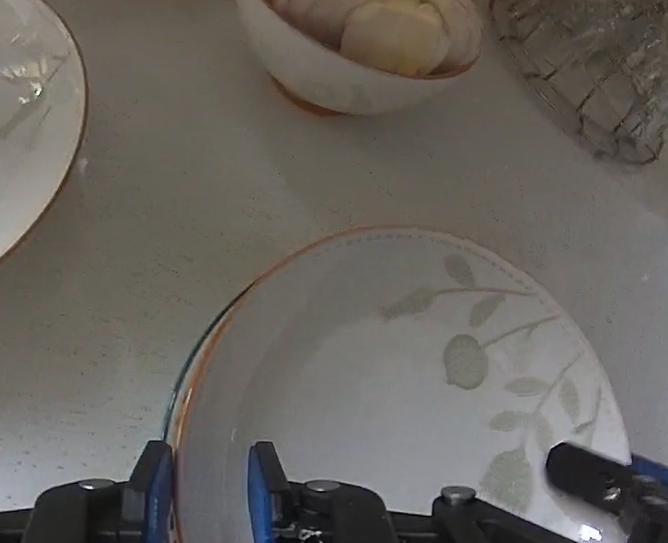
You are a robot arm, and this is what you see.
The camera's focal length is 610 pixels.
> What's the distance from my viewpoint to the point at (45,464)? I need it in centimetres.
roughly 18.1 centimetres
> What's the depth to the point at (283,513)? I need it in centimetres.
roughly 10.5 centimetres
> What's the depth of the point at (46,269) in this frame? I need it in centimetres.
roughly 21.0 centimetres
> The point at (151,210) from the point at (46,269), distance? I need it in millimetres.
roughly 49 millimetres
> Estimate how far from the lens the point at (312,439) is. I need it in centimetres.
roughly 20.1 centimetres
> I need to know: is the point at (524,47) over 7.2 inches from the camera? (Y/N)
Y
